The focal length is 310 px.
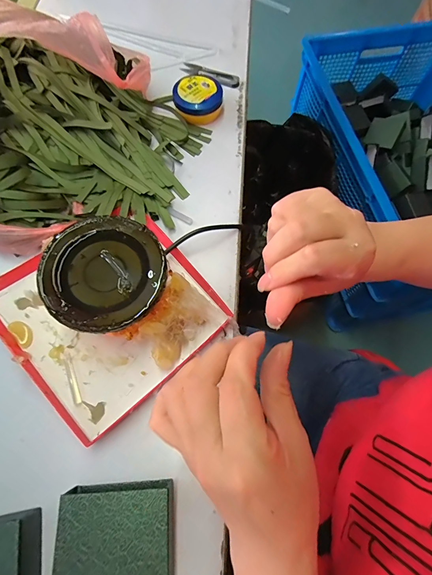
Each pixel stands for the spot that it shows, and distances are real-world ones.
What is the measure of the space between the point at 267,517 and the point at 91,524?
17.8 centimetres

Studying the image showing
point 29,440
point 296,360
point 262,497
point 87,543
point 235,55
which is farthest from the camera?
point 235,55

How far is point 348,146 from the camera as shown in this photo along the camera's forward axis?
30.79 inches

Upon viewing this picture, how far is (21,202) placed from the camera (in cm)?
37.3

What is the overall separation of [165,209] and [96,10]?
0.495m

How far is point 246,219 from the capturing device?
1096 mm

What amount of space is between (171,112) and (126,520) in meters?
0.504

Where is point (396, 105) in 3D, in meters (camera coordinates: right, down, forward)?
(0.622, -0.627, 1.067)

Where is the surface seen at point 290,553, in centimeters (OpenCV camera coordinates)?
(4.2, 14.9, 17.3)

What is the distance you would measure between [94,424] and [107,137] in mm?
354

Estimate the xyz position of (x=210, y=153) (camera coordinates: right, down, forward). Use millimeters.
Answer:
(-8, -195, 449)

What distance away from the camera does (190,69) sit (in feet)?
1.674

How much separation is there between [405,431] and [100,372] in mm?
282

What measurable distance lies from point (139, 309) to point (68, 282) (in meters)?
0.073

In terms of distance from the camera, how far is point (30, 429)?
35.8cm

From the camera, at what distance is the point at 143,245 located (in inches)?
11.95

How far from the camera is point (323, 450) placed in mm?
360

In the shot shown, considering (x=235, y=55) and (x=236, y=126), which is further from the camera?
(x=235, y=55)

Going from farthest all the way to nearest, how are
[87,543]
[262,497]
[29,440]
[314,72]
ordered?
1. [314,72]
2. [29,440]
3. [87,543]
4. [262,497]

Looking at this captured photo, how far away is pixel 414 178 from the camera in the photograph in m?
0.867

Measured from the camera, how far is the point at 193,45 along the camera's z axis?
53.2 centimetres

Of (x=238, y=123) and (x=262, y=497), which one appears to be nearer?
(x=262, y=497)

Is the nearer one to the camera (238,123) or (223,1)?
(238,123)
